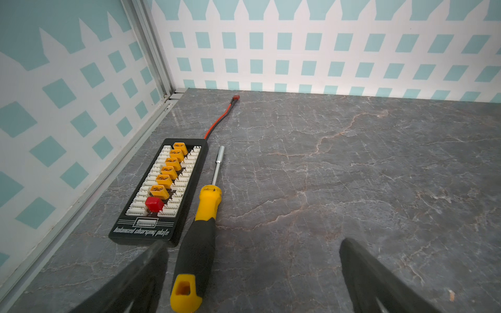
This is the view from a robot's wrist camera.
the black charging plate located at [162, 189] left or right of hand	left
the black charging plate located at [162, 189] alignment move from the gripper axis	left: 10 cm, down: 4 cm
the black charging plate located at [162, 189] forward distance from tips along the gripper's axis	10 cm
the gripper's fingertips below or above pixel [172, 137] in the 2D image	below
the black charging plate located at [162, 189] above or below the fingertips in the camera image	above
